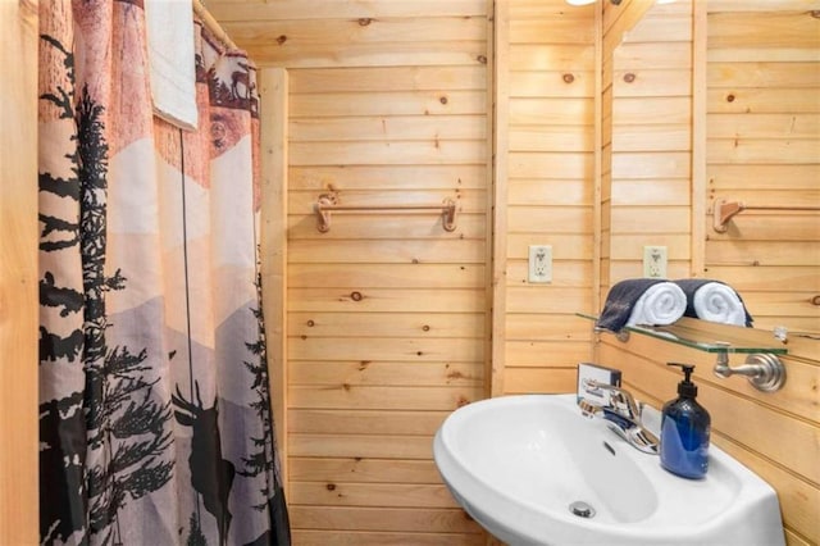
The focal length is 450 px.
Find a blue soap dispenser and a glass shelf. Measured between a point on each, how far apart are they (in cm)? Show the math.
Blue soap dispenser: at (684, 431), depth: about 75.9 cm
Glass shelf: at (698, 339), depth: about 81.3 cm
Gap in the image plane: about 15.8 cm
Depth gap = 81.3 - 75.9 = 5.4 cm
Distance = sqrt(gap in the image plane^2 + depth gap^2) = sqrt(15.8^2 + 5.4^2) = 16.7 cm
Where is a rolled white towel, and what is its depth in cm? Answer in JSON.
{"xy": [642, 304], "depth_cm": 91.7}
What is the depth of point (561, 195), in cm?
128.4
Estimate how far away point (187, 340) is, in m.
0.981
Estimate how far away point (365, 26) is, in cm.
136.0
